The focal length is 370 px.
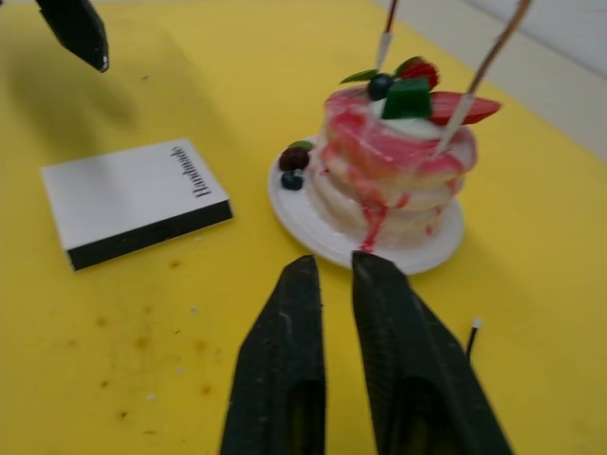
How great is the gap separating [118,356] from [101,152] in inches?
5.41

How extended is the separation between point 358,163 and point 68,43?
19.0 cm

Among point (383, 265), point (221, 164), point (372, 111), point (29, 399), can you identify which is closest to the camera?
point (383, 265)

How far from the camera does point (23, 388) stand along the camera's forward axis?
0.457 feet

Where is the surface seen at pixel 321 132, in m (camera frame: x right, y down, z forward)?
(0.010, -0.050, 0.199)

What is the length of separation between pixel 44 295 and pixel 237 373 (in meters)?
0.146

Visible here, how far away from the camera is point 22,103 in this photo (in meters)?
0.250

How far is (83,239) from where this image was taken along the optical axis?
0.175 meters

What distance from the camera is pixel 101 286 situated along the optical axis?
172mm

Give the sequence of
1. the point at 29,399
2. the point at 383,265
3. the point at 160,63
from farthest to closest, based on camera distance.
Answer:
the point at 160,63 → the point at 29,399 → the point at 383,265

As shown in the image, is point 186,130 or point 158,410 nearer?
point 158,410

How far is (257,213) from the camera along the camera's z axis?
220 millimetres

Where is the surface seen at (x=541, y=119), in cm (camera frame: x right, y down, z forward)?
(24.4, -10.7, 37.5)

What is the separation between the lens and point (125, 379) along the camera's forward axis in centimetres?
14.7

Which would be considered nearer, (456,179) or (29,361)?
(29,361)

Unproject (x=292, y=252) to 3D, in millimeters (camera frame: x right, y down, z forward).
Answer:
(-6, 16, 205)

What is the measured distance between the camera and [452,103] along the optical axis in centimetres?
17.0

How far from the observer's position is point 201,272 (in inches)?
7.34

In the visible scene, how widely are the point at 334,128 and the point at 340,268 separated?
7.5cm

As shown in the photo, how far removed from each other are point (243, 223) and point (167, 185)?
0.048 metres

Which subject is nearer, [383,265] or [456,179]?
[383,265]

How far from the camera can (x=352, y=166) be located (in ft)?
0.588

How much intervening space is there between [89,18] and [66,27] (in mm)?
15
